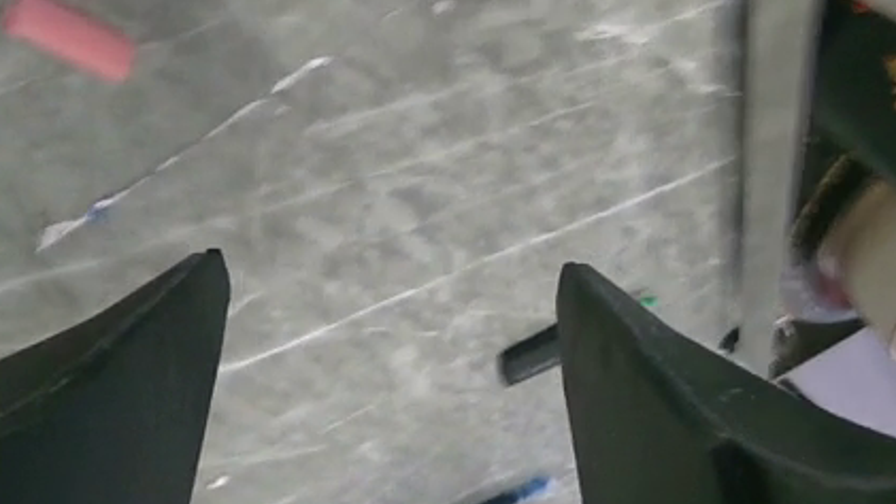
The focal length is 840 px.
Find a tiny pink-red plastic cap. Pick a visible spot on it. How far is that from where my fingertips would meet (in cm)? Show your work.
Where the fingertips would meet: pixel (391, 274), depth ≈ 14.9 cm
Tiny pink-red plastic cap: pixel (73, 37), depth ≈ 21.2 cm
Forward = object depth − fingertip depth = 21.2 − 14.9 = 6.3 cm
Right of the fingertips ≈ -8.4 cm
Down from the fingertips ≈ -5.3 cm
Straight-line distance = √(forward² + right² + down²) = √(6.3² + (-8.4)² + (-5.3)²) = 11.8 cm
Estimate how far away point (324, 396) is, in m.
0.38
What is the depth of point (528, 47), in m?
0.30
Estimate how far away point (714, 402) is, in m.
0.08
